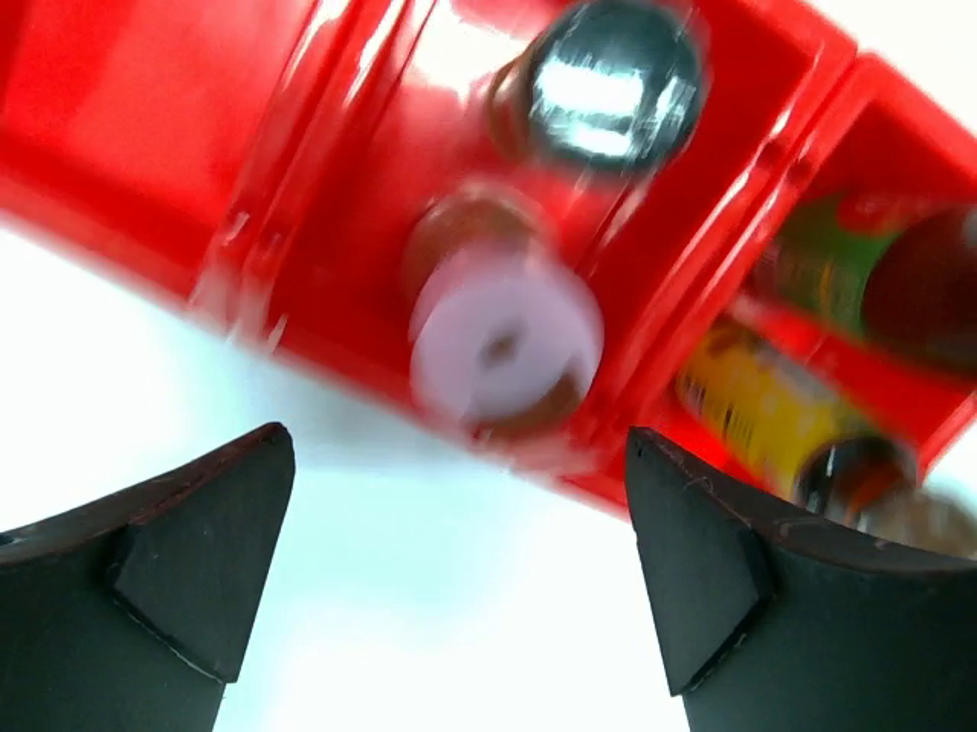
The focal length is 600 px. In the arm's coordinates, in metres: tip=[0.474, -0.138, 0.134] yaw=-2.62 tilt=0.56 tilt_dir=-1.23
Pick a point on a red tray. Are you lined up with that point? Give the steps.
Red tray: at (307, 98)
Going straight down, the gripper lands at: (453, 428)
Error right in the image ≈ -0.034 m
Error up in the image ≈ 0.081 m
Image right, in the arm's axes = (cos(yaw), sin(yaw)) = (cos(-2.62), sin(-2.62)) = (-0.867, -0.498)
Image up, in the arm's axes = (-sin(yaw), cos(yaw)) = (0.498, -0.867)
Move = error right · image right + error up · image up = -0.034 · (-0.867, -0.498) + 0.081 · (0.498, -0.867) = (0.070, -0.053) m
New position = tip + move = (0.474, -0.138) + (0.070, -0.053) = (0.544, -0.191) m
Distance to move = √(0.070² + (-0.053)²) = 0.088 m
Lined up (within 0.02 m)? 0.088 ≥ 0.02, so no
